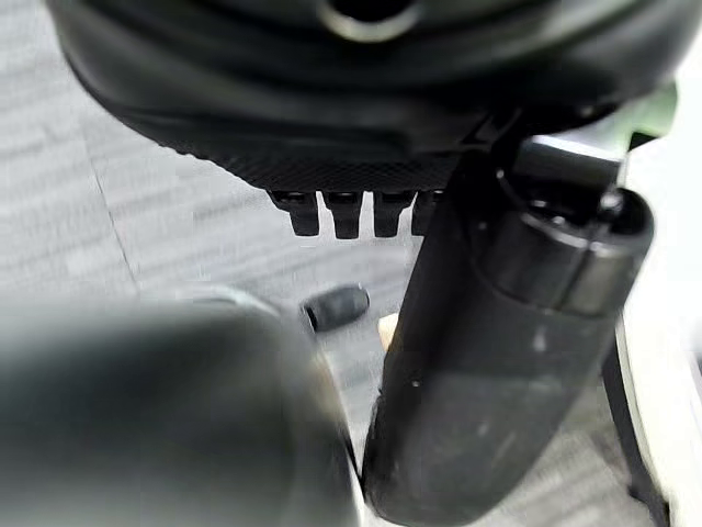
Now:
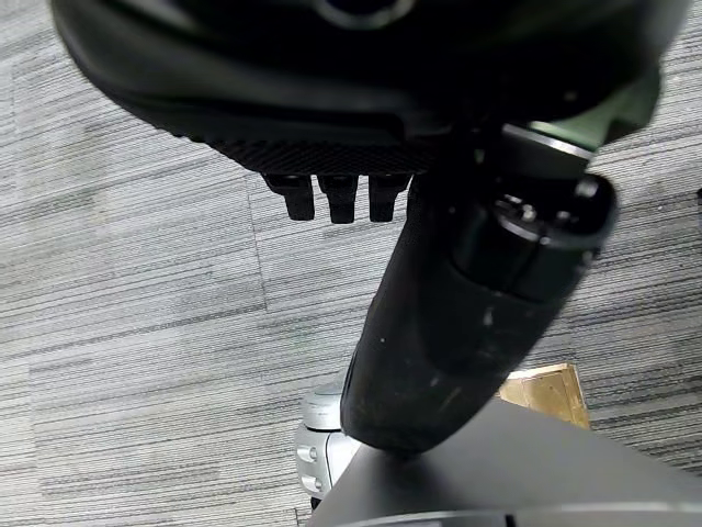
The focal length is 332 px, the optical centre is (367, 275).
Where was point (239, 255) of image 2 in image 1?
[98, 245]
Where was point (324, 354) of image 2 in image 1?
hidden
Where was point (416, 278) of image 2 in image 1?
on the gripper
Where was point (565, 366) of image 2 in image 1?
hidden
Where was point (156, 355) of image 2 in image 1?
hidden
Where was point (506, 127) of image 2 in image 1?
on the gripper
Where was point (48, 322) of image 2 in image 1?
out of view
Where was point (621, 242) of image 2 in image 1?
hidden
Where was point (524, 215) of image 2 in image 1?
on the gripper
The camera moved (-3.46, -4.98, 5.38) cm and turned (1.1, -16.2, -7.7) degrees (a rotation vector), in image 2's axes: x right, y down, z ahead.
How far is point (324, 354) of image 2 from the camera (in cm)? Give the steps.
Match in image 1: hidden, so can't triangulate
Estimated depth ~ 56.4 cm
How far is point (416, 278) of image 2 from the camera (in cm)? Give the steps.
Match in image 1: it moves with the camera, so can't triangulate
Estimated depth ~ 6.1 cm
